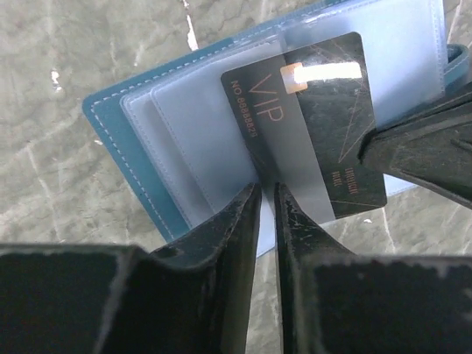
Q: To grasp the dark card, what opening width is needed?
A: 0.03m
B: 0.24m
C: 0.11m
D: 0.05m
A: D
Q: Could you estimate how far the dark card is from the camera?
A: 0.08m
B: 0.13m
A: B
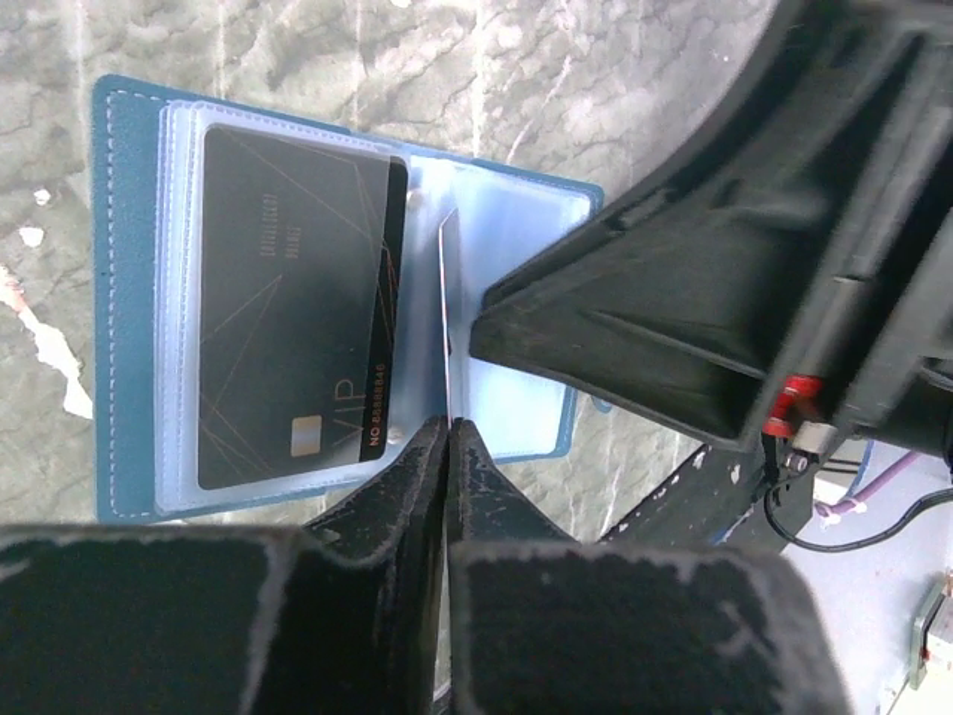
Q: To grasp the dark credit card, what opening width is needed?
A: 0.05m
B: 0.02m
A: A
Q: Could you estimate how far the dark credit card is from the camera?
A: 0.27m
B: 0.14m
A: B
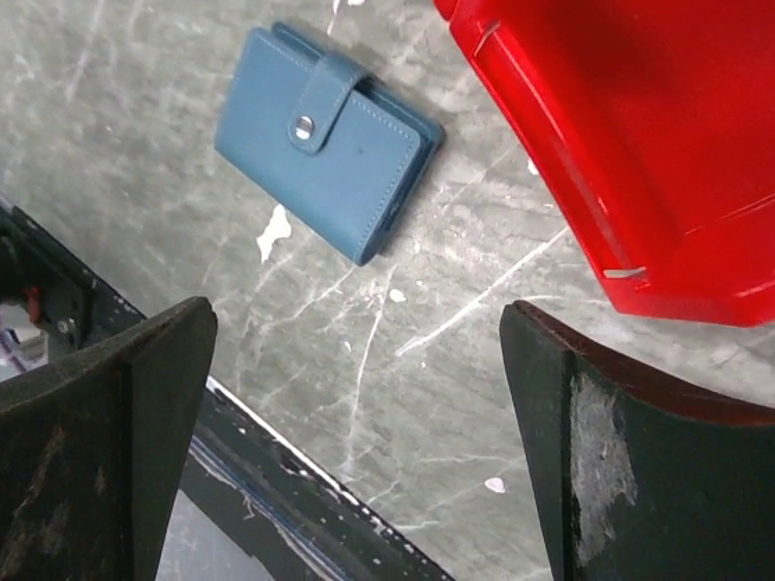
Q: To grasp the blue card holder, what opening width is needed?
A: 0.11m
B: 0.05m
A: A
Q: Could you estimate how far the blue card holder is from the camera?
A: 0.10m
B: 0.25m
C: 0.38m
D: 0.16m
A: B
